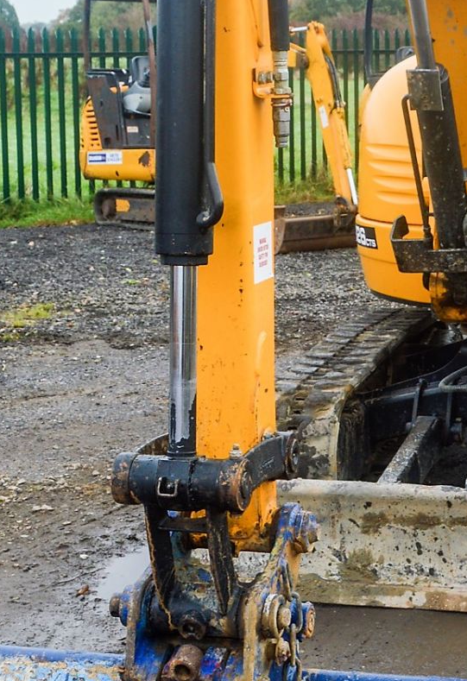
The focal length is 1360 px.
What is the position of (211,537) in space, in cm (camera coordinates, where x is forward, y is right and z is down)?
(275, -4, 38)

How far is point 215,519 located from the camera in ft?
8.99

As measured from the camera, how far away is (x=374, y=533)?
438 centimetres

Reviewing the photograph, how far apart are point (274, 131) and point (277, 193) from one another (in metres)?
11.6

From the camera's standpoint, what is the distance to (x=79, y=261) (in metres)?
11.1

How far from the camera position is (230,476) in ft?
8.82

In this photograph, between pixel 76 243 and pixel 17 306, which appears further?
pixel 76 243

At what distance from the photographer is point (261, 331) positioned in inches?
115

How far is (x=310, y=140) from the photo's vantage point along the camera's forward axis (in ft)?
49.8

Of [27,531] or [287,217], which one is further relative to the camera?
[287,217]

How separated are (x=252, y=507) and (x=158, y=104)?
865mm

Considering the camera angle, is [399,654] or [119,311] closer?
[399,654]

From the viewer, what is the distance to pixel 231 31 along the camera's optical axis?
2.80 m

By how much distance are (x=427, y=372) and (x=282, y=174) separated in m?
8.98

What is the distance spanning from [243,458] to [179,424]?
0.52 feet

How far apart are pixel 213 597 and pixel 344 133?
8381mm

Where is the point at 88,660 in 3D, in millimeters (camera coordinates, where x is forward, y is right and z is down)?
(3234, -322, 715)

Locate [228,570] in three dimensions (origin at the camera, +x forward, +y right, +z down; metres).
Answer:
(2.78, -0.01, 0.45)

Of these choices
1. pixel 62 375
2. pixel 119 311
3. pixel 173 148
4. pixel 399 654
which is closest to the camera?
pixel 173 148

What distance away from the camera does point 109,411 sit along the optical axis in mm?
6836

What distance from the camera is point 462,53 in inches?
167

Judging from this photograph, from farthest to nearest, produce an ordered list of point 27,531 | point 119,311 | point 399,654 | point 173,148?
point 119,311, point 27,531, point 399,654, point 173,148

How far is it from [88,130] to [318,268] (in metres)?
3.39
